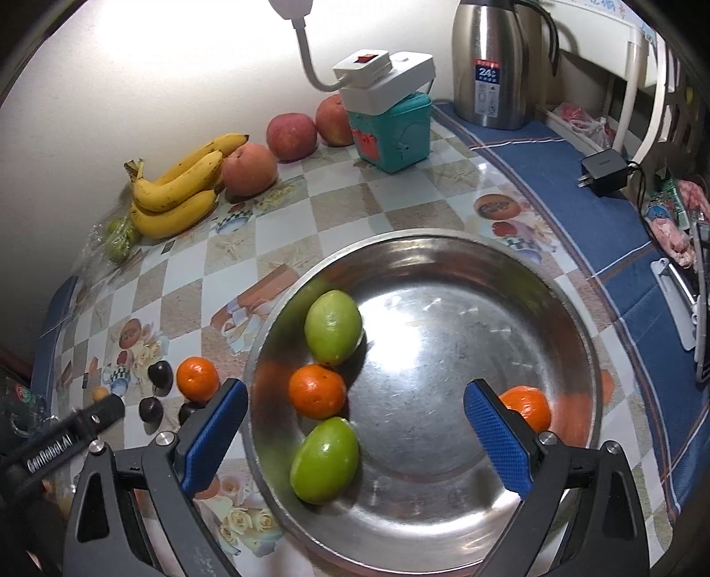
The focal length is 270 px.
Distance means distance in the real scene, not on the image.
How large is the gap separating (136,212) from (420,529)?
508 millimetres

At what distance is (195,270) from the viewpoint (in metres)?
0.271

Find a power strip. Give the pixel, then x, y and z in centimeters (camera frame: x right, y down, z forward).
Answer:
(386,86), at (3.0, -20.1, 18.9)

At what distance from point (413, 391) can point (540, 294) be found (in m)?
0.114

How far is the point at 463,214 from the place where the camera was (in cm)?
23.7

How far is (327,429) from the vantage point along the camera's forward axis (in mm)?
148

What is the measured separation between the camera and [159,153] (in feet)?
1.073

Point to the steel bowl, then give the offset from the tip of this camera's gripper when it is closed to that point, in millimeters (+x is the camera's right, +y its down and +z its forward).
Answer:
(444, 238), offset (66, -86, 61)

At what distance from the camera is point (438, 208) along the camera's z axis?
247mm

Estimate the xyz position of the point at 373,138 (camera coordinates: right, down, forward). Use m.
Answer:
(0.022, -0.179, 0.252)

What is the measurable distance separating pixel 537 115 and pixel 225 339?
26.39 inches

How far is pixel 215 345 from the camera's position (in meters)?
0.221

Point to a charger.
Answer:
(604, 167)

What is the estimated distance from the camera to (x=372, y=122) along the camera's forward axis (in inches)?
9.14

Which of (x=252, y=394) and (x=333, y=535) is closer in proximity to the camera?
(x=333, y=535)

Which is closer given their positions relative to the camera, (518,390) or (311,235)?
(518,390)

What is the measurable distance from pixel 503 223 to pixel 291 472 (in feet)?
0.879

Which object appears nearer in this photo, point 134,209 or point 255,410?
point 255,410

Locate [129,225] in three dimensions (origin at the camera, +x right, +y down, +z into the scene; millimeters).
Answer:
(-366, -130, 317)

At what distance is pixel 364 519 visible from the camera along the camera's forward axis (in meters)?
0.135

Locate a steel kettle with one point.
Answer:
(493, 67)

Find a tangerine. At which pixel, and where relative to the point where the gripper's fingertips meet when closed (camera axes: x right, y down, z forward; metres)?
(317, 392), offset (-0.022, 0.015, 0.026)
